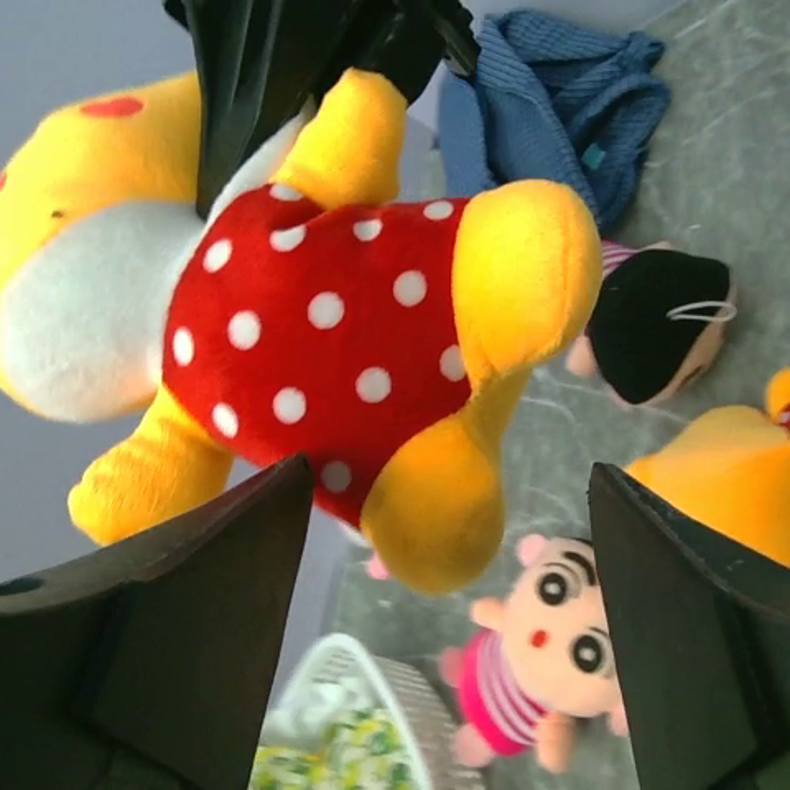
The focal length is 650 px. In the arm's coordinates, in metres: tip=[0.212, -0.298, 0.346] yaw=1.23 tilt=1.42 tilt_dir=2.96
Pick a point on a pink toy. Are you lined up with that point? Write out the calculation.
Pink toy: at (534, 673)
Spot straight below the gripper: (449, 475)
Gap right in the picture ≈ -0.190 m, after correcting for the viewing angle (in raw pixels, the point is right of the landing spot)
Gap up in the picture ≈ -0.022 m
Picture right, in the arm's axes = (cos(yaw), sin(yaw)) = (cos(1.23), sin(1.23)) = (0.334, 0.942)
Picture up, in the arm's axes = (-sin(yaw), cos(yaw)) = (-0.942, 0.334)
Move = gap right · picture right + gap up · picture up = -0.190 · (0.334, 0.942) + (-0.022) · (-0.942, 0.334) = (-0.043, -0.186) m
Goal = tip + move = (0.212, -0.298) + (-0.043, -0.186) = (0.169, -0.484) m
Distance to move = √((-0.043)² + (-0.186)²) = 0.191 m
Lined up (within 0.02 m)? 0.191 ≥ 0.02, so no
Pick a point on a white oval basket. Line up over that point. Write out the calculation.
White oval basket: at (420, 716)
Spot straight below the gripper: (449, 475)
Gap right in the picture ≈ -0.335 m
Gap up in the picture ≈ -0.046 m
Picture right, in the arm's axes = (cos(yaw), sin(yaw)) = (cos(1.23), sin(1.23)) = (0.334, 0.942)
Picture up, in the arm's axes = (-sin(yaw), cos(yaw)) = (-0.942, 0.334)
Move = gap right · picture right + gap up · picture up = -0.335 · (0.334, 0.942) + (-0.046) · (-0.942, 0.334) = (-0.069, -0.331) m
Goal = tip + move = (0.212, -0.298) + (-0.069, -0.331) = (0.143, -0.629) m
Distance to move = √((-0.069)² + (-0.331)²) = 0.338 m
Already lined up (within 0.02 m)? 0.338 ≥ 0.02, so no
